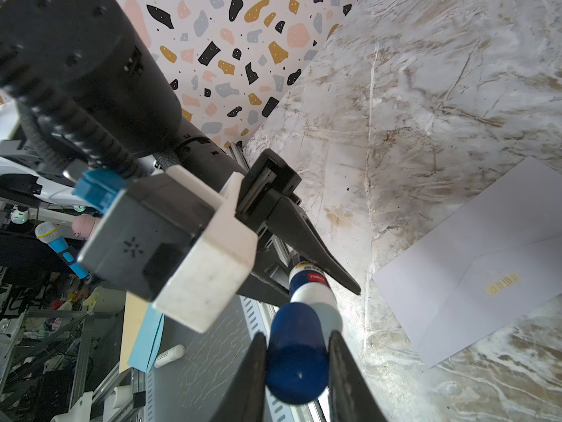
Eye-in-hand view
Q1. Which is farther away in this picture, the envelope at (535, 235) or the small blue plastic cap at (296, 368)?
A1. The envelope.

Q2. The small blue plastic cap at (296, 368) width? Report lengths in mm. A rough figure will do.
A2. Approx. 21 millimetres.

Q3. If you stretched a string from the small blue plastic cap at (296, 368) straight to the envelope at (535, 235), how long would it be? Report lengths in mm. A rough figure will do.
A3. Approx. 288 millimetres.

